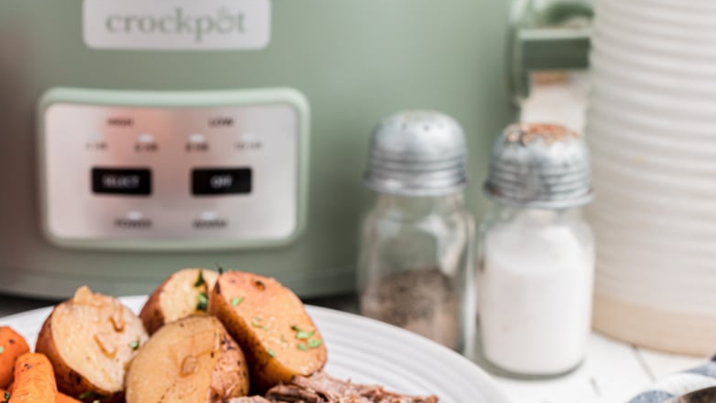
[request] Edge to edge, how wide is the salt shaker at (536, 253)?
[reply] About 0.048 meters.
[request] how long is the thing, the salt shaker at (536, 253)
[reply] Maybe 0.105 meters.
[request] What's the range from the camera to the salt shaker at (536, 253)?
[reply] It's 0.827 meters away.
